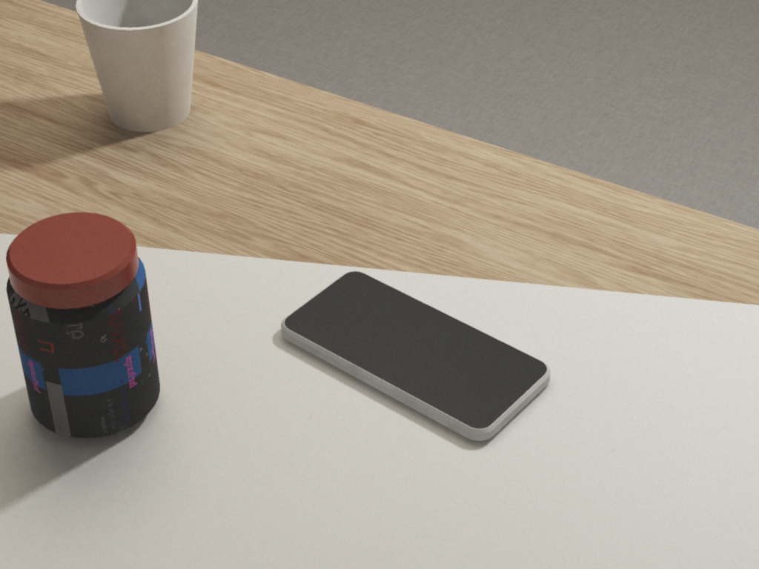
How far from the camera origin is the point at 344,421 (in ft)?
2.41

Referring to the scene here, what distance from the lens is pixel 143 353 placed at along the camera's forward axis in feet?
2.33

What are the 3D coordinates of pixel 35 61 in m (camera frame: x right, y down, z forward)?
(-0.248, -0.161, 1.031)

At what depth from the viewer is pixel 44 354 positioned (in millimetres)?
687

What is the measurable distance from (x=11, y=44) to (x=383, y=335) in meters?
0.44

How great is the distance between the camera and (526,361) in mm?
759

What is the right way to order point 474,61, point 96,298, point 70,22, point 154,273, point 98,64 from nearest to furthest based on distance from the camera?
1. point 96,298
2. point 154,273
3. point 98,64
4. point 70,22
5. point 474,61

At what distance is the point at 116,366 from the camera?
69.6 cm

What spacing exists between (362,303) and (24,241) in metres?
0.20

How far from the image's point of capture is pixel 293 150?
93.7 centimetres

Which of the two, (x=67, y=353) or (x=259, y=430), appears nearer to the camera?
(x=67, y=353)

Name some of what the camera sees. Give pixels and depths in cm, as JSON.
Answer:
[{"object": "jar", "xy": [83, 324], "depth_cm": 67.3}, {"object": "phone", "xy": [417, 354], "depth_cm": 76.4}]

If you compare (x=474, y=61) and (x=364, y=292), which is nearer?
(x=364, y=292)

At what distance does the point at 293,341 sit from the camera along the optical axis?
2.560 feet

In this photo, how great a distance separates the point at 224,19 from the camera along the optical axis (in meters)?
2.78

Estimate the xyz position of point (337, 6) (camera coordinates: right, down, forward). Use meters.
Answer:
(-0.083, -0.549, 2.823)

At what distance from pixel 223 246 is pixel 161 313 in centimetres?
7.0

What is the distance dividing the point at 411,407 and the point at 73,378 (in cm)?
17.3
